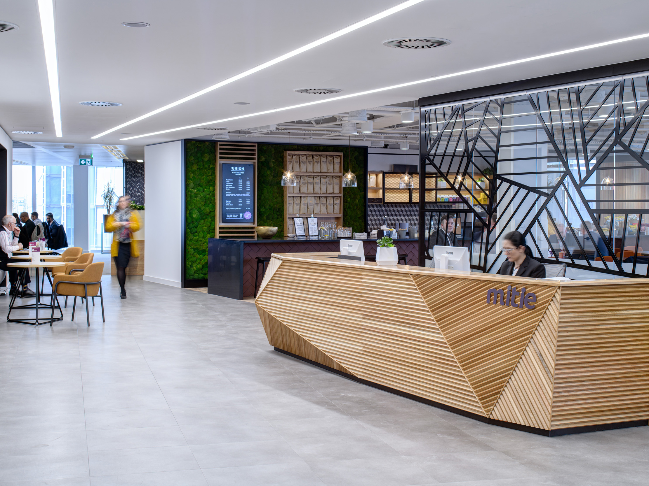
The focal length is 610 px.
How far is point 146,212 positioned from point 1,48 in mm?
9275

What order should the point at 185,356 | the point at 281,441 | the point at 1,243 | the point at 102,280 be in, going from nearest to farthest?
the point at 281,441 → the point at 185,356 → the point at 1,243 → the point at 102,280

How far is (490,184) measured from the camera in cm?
722

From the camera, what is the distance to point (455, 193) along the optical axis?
301 inches

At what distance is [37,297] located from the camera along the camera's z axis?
9.01 m

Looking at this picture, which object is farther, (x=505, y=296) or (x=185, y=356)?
(x=185, y=356)

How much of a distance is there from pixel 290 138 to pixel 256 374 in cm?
847

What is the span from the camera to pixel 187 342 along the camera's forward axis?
754 cm

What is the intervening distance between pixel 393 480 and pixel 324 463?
0.47m

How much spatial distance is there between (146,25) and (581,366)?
4.02 meters

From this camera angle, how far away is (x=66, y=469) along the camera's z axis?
372 centimetres

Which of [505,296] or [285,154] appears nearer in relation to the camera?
[505,296]

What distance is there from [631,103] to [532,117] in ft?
3.63

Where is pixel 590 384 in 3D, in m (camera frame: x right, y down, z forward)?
(1.89, 1.01, 4.31)

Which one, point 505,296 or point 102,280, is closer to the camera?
point 505,296

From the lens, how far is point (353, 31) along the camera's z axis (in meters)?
4.66

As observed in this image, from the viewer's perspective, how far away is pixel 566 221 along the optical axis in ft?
20.7

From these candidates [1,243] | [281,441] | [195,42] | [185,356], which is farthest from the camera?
[1,243]

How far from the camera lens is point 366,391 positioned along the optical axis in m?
5.48

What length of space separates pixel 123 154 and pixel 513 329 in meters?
15.3

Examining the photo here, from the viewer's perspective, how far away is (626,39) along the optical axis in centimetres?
481

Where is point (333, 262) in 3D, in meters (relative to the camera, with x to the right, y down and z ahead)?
(0.09, 0.19, 6.02)

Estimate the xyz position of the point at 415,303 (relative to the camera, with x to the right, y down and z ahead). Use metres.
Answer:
(0.76, 0.51, 5.11)
